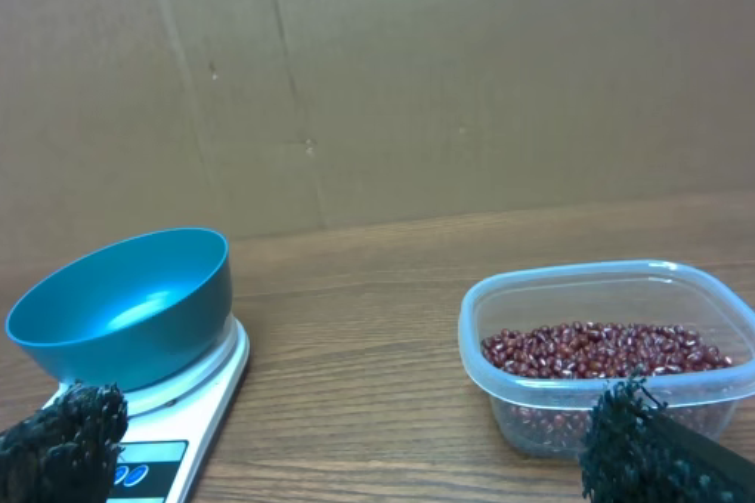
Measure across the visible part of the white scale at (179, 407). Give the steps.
Physical span ≈ 6.9 cm
Edges: (130, 392), (216, 432)
Apparent span = √((216 - 130)² + (432 - 392)²) = 95 px
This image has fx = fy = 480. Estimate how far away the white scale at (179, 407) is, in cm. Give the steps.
Depth = focal length · physical span / apparent span = 480 · 6.9 / 95 = 34.9 cm
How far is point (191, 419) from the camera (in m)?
0.335
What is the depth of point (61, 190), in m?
0.692
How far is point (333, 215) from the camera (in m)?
0.646
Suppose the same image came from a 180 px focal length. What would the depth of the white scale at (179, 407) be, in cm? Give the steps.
Depth = focal length · physical span / apparent span = 180 · 6.9 / 95 = 13.1 cm
